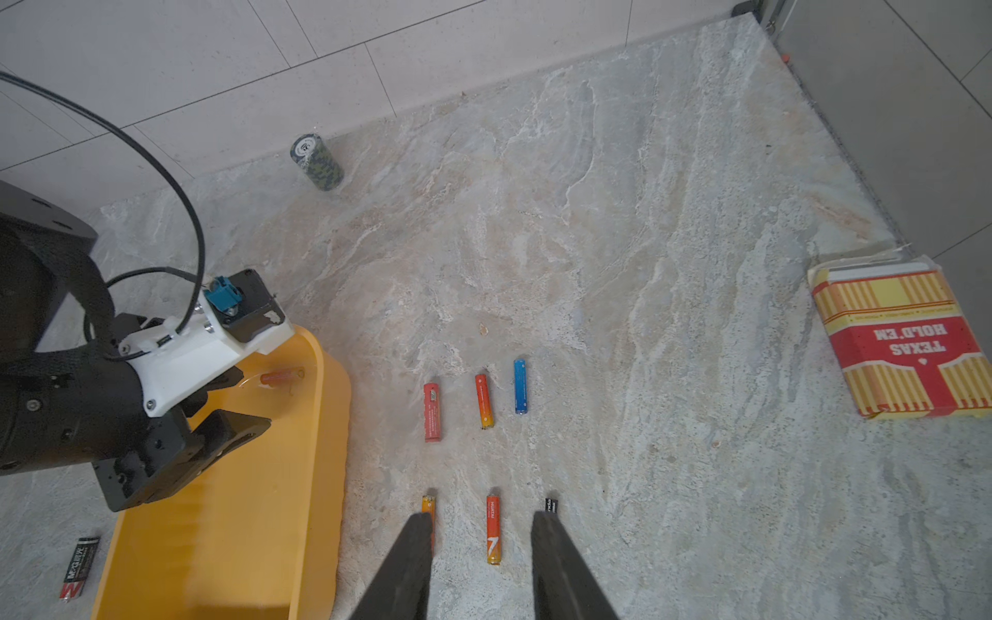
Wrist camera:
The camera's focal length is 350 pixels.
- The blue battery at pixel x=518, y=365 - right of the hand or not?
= yes
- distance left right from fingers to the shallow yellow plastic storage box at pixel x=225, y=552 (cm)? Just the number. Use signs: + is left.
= 23.0
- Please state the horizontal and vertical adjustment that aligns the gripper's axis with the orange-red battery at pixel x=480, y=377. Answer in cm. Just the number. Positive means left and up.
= 0.2, -8.6
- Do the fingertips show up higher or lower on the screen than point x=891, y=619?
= higher
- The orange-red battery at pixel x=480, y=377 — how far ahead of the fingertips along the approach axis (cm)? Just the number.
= 19.5
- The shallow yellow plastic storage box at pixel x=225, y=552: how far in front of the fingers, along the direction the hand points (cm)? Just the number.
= 13.1
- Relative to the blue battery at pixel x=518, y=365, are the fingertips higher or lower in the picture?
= lower
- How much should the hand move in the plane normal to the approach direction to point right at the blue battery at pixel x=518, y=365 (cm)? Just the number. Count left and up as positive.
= -3.1, -7.6
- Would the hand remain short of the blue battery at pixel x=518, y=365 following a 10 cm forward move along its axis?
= yes
